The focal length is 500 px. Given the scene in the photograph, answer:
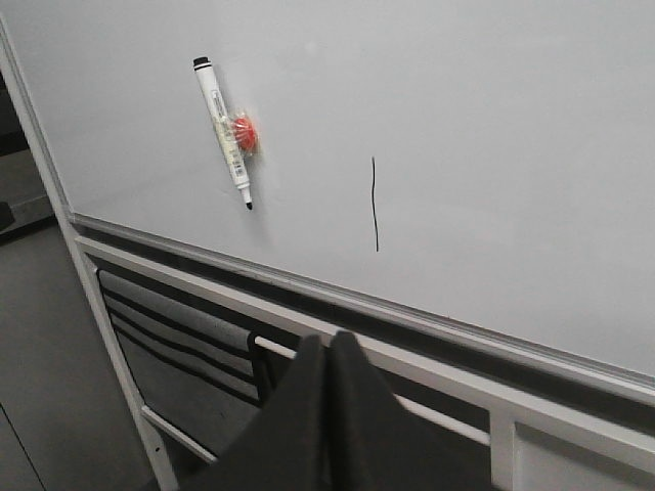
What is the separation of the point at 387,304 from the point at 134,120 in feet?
1.174

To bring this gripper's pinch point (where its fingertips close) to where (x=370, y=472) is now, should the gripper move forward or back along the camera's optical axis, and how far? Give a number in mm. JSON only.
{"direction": "back", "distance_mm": 54}

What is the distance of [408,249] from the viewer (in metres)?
0.384

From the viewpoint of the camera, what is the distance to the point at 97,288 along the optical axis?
86.7cm

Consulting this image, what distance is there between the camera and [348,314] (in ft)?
1.535

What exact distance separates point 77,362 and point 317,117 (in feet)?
2.821

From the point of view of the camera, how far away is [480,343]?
0.372 metres

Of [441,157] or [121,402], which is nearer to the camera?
[441,157]

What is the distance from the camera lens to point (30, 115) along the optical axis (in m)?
0.743

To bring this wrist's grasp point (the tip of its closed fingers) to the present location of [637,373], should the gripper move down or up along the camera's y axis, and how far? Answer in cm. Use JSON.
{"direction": "down", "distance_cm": 5.3}

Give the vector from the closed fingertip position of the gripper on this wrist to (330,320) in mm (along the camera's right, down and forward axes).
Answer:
(-2, 53, 376)

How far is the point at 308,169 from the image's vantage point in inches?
16.53

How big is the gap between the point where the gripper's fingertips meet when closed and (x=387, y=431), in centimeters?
4.4

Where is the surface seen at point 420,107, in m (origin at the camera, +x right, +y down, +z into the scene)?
(0.058, -0.083, 0.330)

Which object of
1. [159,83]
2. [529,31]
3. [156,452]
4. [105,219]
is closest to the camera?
[529,31]

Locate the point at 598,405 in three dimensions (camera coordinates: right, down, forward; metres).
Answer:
(0.181, 0.116, 0.343)

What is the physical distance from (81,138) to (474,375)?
0.575m

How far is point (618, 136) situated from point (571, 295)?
0.103 meters

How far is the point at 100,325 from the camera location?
35.53 inches

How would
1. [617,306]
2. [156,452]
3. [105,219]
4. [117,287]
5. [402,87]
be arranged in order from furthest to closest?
[156,452], [117,287], [105,219], [402,87], [617,306]

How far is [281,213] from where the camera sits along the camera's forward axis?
465mm

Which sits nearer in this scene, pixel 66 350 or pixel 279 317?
pixel 279 317

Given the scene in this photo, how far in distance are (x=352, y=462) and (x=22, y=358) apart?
41.16 inches

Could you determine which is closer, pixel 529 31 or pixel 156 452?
pixel 529 31

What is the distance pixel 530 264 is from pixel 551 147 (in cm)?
7.8

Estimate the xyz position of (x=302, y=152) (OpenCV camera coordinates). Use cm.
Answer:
(-2.4, -6.8, 41.8)

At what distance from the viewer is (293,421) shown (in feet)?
0.251
